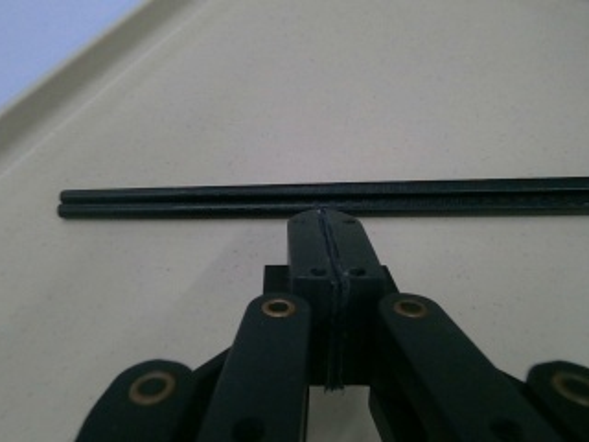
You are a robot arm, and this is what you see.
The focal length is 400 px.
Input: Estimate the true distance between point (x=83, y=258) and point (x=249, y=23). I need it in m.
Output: 0.11 m
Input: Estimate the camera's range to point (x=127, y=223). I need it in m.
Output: 0.12 m
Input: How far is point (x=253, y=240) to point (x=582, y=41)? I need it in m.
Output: 0.15 m
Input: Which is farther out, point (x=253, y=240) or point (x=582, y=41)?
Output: point (x=582, y=41)
